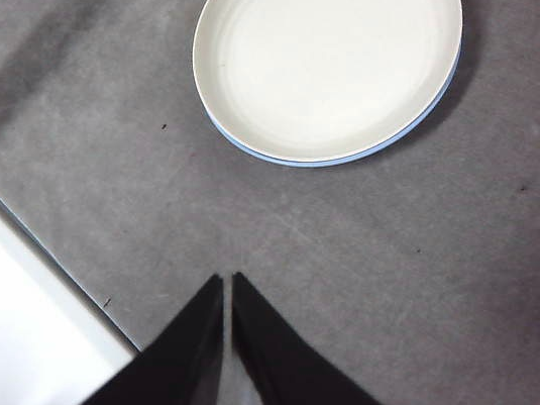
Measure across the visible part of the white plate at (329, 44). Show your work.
True span ≈ 20.3 cm
Edge pixels: (192, 53), (459, 53)
Apparent span = 459 - 192 = 267 px
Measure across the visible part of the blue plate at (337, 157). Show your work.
True span ≈ 20.3 cm
Edge pixels: (192, 53), (459, 53)
Apparent span = 459 - 192 = 267 px
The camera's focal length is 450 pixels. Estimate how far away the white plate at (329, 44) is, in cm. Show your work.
Depth = focal length × true span / apparent span = 450 × 20.3 / 267 = 34.2 cm
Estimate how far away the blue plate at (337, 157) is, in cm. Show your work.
Depth = focal length × true span / apparent span = 450 × 20.3 / 267 = 34.2 cm
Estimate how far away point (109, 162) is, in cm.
41.8
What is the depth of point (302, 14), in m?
0.387
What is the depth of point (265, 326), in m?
0.091
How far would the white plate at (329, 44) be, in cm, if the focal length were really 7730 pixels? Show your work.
Depth = focal length × true span / apparent span = 7730 × 20.3 / 267 = 587.7 cm
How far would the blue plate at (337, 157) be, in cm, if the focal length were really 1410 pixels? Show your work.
Depth = focal length × true span / apparent span = 1410 × 20.3 / 267 = 107.2 cm
